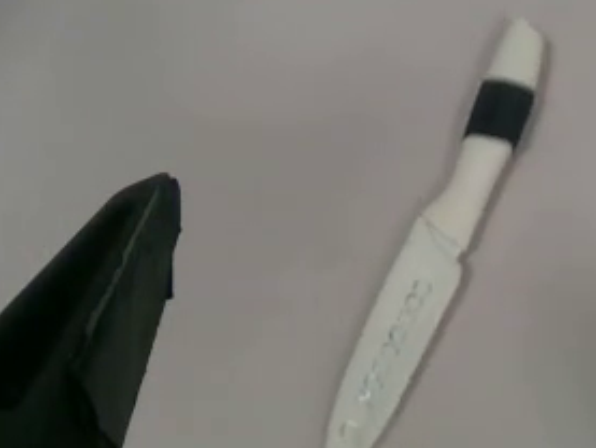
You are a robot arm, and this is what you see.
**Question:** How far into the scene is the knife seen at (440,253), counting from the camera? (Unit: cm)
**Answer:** The camera is 30.2 cm from the knife seen at (440,253).

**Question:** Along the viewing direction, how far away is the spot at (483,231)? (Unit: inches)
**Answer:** Depth: 12.1 in.

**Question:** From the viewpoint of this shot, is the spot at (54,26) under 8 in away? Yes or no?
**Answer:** no

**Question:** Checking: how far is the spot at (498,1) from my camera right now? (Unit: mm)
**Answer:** It's roughly 330 mm from the lens.

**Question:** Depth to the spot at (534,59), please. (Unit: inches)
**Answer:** The camera is 12.0 in from the spot at (534,59).

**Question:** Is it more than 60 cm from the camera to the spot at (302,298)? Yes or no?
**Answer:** no

